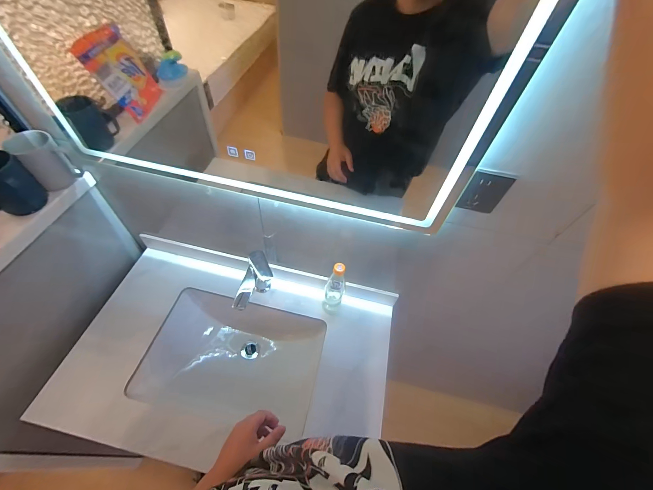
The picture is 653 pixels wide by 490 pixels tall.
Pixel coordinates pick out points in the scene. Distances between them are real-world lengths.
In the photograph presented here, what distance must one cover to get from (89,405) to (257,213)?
1.852ft

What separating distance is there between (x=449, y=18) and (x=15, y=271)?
41.07 inches

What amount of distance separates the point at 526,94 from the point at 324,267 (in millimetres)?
577

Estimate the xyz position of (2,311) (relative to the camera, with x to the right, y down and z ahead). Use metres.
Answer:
(-0.648, 0.134, 0.580)

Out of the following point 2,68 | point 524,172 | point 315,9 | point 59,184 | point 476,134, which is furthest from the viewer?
point 315,9

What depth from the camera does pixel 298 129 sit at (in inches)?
94.24

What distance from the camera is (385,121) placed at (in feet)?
2.697

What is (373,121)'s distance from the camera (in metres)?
0.848

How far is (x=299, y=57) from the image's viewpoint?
205.2cm

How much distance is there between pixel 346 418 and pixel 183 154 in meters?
1.008

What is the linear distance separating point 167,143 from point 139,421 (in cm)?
80.6

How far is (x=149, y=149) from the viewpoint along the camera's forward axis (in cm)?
88.3

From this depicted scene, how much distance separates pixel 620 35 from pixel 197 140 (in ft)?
3.917

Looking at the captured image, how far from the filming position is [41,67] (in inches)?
23.83

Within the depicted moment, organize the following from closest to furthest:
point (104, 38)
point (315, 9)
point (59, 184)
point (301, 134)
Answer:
point (59, 184) < point (104, 38) < point (315, 9) < point (301, 134)

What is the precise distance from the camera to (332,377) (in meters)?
0.743

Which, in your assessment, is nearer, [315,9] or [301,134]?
[315,9]

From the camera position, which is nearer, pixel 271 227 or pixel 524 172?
pixel 524 172

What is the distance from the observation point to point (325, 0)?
6.006 feet

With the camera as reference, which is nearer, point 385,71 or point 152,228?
point 385,71

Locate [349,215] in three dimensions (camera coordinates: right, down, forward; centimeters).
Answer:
(5.0, -6.3, 61.7)

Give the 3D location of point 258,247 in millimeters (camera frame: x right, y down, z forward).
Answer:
(-200, 8, 851)

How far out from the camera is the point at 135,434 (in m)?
0.643
